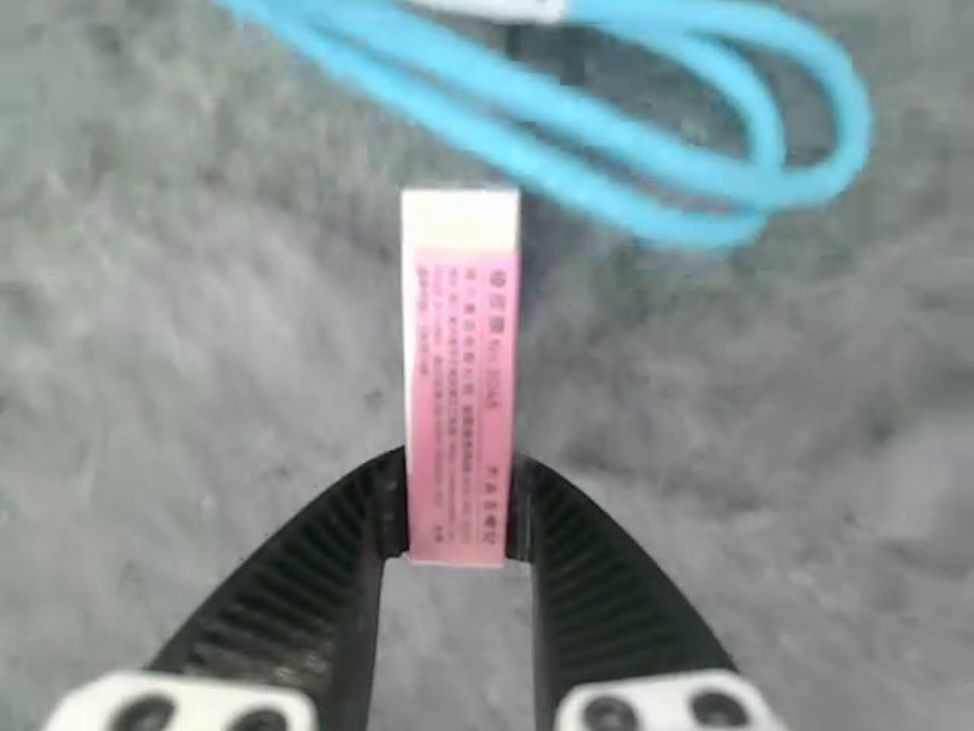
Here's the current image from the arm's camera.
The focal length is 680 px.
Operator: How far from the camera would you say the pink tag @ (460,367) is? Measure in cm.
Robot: Somewhere near 11.1 cm.
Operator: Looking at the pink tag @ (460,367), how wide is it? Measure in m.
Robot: It's about 0.018 m across.
